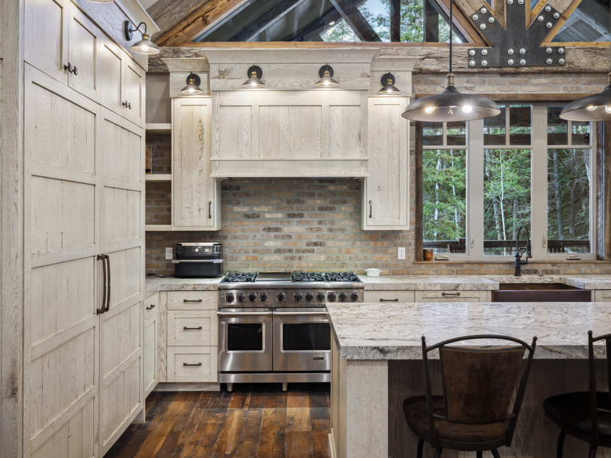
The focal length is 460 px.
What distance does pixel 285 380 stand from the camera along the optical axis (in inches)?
146

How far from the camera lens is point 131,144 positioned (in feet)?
9.62

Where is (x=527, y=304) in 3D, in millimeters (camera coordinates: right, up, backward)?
(1262, -432, -2598)

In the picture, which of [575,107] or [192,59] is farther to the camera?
[192,59]

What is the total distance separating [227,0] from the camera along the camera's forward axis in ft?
13.8

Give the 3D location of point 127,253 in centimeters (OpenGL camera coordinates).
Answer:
(-111, -15, -284)

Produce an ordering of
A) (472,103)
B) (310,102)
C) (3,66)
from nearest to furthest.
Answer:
(3,66) < (472,103) < (310,102)

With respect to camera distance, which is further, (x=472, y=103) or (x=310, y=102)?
(x=310, y=102)

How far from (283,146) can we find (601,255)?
3.19m

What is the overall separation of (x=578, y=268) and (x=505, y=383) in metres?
3.32

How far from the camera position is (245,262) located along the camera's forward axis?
4343 millimetres

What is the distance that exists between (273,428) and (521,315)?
1773mm

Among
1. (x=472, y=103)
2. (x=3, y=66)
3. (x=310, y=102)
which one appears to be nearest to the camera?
(x=3, y=66)

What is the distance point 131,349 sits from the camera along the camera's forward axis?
2927 millimetres

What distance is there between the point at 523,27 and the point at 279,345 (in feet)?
12.0

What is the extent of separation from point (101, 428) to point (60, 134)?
1582mm

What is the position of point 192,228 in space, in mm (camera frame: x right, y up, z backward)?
(-998, 6, -4024)

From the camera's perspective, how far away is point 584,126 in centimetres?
444

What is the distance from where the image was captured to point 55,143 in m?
2.01

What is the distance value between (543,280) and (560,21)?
243cm

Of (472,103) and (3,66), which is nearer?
(3,66)

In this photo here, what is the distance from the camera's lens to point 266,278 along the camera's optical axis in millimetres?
3984

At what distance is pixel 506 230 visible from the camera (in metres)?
4.45
